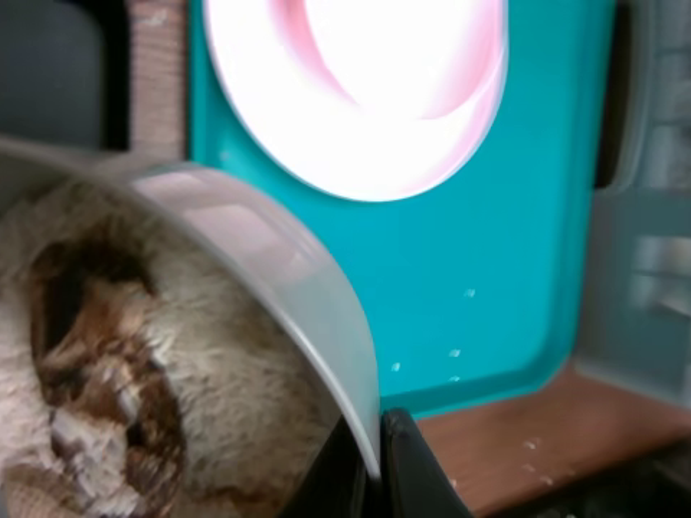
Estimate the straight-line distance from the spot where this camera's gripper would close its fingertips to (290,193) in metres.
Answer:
0.20

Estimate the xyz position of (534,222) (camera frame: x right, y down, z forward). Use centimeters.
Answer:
(15.1, -2.9, 36.3)

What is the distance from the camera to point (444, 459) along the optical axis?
361mm

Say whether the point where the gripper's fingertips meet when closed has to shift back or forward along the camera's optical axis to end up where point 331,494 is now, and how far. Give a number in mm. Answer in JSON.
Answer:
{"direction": "back", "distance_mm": 35}

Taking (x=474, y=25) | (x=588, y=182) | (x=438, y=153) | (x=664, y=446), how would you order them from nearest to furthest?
1. (x=474, y=25)
2. (x=438, y=153)
3. (x=588, y=182)
4. (x=664, y=446)

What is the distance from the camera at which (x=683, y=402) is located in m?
0.33

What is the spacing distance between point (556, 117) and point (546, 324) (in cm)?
17.1

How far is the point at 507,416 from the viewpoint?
1.262 feet

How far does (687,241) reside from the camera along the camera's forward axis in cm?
32.4

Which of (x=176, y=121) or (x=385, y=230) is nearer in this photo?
(x=176, y=121)

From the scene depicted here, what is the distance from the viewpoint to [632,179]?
358 millimetres

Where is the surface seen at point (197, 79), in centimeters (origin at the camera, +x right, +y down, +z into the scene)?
(-7.2, -8.8, 23.5)

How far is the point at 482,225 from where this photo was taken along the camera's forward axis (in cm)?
34.0

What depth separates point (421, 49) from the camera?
27.5 cm

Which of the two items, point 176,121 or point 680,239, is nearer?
point 176,121

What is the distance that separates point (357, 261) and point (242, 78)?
0.12 metres

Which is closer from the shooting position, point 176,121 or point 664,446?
point 176,121

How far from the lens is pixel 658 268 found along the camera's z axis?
343 millimetres

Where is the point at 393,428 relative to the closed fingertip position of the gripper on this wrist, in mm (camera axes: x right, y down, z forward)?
(3, -5, -16)

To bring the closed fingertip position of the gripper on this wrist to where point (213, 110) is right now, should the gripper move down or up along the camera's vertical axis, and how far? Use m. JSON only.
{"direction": "up", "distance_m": 0.111}

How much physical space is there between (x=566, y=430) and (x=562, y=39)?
1.117ft

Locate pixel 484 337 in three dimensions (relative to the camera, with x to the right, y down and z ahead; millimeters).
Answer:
(109, 61, 358)

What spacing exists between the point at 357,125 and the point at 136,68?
117 mm

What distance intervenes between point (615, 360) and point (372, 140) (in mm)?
280

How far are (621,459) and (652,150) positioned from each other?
32.5 centimetres

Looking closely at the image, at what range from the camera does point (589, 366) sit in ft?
1.31

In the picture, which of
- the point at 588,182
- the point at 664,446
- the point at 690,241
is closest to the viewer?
the point at 690,241
